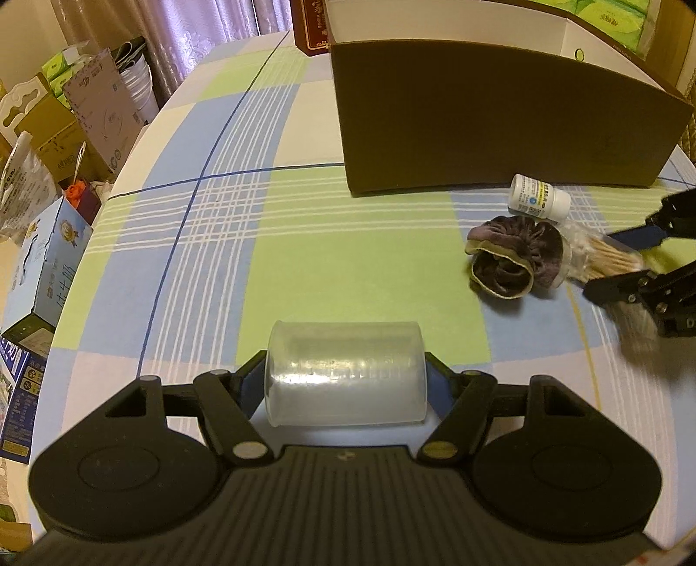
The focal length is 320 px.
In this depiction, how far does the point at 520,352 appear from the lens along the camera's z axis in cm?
16.9

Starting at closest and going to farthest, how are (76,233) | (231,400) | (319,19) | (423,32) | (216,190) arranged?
(231,400)
(216,190)
(423,32)
(319,19)
(76,233)

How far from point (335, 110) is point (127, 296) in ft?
0.889

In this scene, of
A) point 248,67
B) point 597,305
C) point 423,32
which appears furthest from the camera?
point 248,67

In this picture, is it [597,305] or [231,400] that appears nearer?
[231,400]

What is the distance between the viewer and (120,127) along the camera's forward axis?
0.877m

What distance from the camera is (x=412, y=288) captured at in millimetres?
199

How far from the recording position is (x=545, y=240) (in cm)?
16.5

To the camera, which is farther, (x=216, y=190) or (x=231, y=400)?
(x=216, y=190)

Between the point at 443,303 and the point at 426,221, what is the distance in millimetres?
67

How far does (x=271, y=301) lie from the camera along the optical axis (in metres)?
0.201

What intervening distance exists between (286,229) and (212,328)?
88mm

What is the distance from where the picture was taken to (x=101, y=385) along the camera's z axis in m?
0.173

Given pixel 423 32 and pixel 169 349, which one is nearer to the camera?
pixel 169 349

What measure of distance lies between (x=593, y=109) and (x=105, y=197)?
1067mm

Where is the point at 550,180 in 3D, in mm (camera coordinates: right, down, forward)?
(176, -85, 231)

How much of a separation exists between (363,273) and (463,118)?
0.122 metres

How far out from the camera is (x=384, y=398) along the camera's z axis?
0.424 ft

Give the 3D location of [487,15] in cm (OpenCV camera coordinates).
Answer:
(18.1, -33.9, 28.6)

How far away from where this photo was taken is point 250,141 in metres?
0.296

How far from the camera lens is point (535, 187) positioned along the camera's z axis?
20.4 cm

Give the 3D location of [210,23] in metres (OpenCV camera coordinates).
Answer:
(-0.609, -1.126, 1.006)

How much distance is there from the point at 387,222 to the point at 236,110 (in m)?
0.253
